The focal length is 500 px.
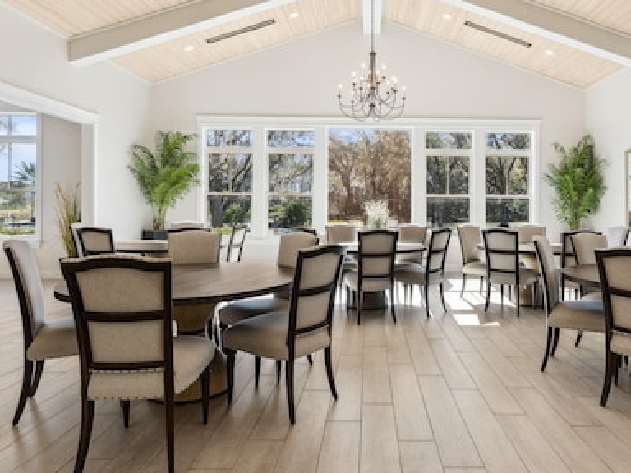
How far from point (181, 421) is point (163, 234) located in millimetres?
5804

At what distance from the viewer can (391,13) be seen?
26.6 ft

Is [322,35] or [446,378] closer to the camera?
[446,378]

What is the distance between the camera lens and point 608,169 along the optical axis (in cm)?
742

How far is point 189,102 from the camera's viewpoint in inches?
349

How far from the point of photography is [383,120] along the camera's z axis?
8631 mm

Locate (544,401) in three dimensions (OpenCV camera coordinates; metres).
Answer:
(1.37, 0.98, 2.88)

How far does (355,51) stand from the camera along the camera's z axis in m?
8.58

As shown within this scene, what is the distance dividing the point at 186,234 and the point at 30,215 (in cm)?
536

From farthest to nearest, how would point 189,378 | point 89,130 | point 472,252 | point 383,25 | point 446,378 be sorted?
point 383,25, point 89,130, point 472,252, point 446,378, point 189,378

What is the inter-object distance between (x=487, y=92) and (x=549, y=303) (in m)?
5.91

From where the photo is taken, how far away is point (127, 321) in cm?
223

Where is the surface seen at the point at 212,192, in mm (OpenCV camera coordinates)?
(-1738, -774, 9073)

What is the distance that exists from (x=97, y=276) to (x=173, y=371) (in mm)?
522

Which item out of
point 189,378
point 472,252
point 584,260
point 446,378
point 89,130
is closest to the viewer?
point 189,378

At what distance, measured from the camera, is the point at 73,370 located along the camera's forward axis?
12.6 ft

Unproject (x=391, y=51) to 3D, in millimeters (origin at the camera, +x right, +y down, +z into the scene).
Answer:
(1352, -3221, 8547)

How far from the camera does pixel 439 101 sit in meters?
8.48

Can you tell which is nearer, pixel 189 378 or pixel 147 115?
pixel 189 378

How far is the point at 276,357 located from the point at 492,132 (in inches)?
277

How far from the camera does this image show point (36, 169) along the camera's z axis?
8292mm

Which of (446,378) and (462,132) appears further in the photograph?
(462,132)

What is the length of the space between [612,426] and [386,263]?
2613 mm
